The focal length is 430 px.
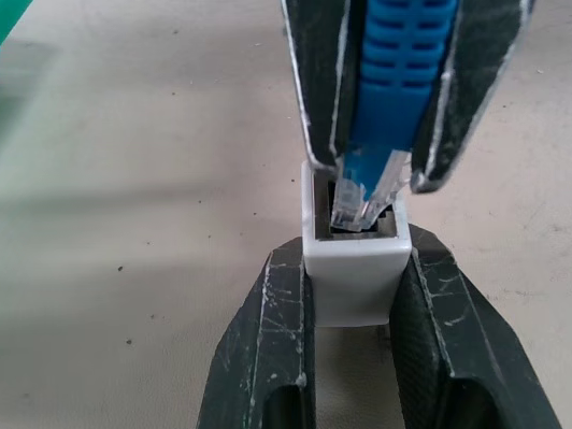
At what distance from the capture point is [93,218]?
113mm

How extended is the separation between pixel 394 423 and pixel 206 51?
5.00 inches

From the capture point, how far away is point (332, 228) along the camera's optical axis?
0.076m

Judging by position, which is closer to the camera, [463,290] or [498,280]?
[463,290]

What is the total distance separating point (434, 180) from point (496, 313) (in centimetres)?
2.5

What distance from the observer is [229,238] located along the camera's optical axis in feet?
0.346

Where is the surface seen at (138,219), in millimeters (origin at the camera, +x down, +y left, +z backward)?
(1, 38, -111)

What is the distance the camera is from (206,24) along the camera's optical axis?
156 millimetres

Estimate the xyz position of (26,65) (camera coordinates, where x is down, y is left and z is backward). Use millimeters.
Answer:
(-52, 90, -152)

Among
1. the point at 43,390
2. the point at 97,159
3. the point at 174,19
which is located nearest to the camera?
the point at 43,390

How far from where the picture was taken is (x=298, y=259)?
3.15 inches

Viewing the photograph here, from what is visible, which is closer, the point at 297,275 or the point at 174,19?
the point at 297,275

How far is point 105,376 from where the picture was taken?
0.295 ft

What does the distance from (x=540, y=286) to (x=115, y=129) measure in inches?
4.82

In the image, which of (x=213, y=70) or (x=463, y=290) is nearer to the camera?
(x=463, y=290)

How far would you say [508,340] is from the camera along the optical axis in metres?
0.060

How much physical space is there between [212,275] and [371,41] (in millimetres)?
67

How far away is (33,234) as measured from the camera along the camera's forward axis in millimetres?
112

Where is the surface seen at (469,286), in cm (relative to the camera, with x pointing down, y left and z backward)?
(1.2, -3.0, -6.8)

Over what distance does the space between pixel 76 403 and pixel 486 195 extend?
0.347 ft

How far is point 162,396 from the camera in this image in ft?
0.283

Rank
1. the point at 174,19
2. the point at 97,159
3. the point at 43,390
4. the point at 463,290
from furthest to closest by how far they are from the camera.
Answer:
the point at 174,19
the point at 97,159
the point at 43,390
the point at 463,290

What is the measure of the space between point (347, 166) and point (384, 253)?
0.019 meters
